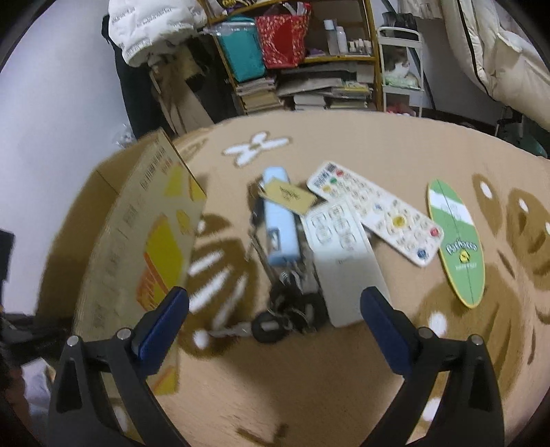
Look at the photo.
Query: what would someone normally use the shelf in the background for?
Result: it's for storing things like books, bottles and bags.
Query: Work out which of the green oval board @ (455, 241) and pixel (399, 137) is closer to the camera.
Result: the green oval board @ (455, 241)
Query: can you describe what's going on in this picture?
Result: a few small things, including white and green pieces covered in dots, are laid out on a tan cloth with brown and white patches. a big open box stands on the left, and black gripper fingers reach in from the bottom. in the back there's a shelf with books, bottles and bags on it.
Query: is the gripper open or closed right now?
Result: it's open
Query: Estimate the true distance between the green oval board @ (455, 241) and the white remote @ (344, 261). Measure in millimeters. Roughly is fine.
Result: 117 mm
